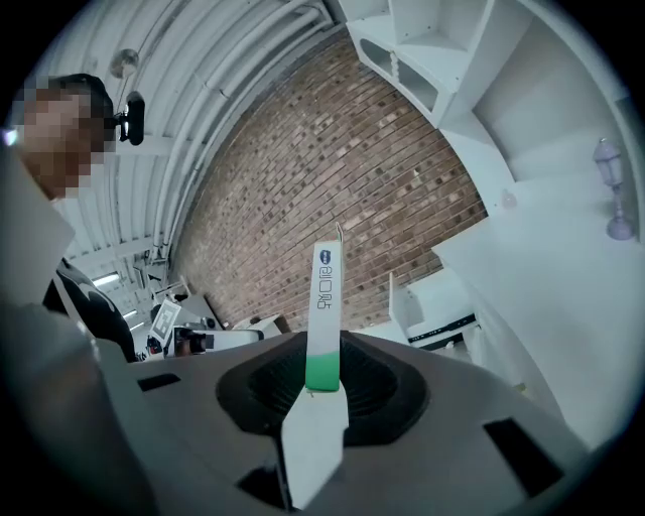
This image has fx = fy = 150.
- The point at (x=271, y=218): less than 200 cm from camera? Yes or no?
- yes
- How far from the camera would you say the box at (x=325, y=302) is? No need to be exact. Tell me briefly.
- The box at (x=325, y=302) is at a depth of 11 cm.
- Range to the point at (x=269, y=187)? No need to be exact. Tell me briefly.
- The scene depth at the point at (x=269, y=187) is 112 cm.
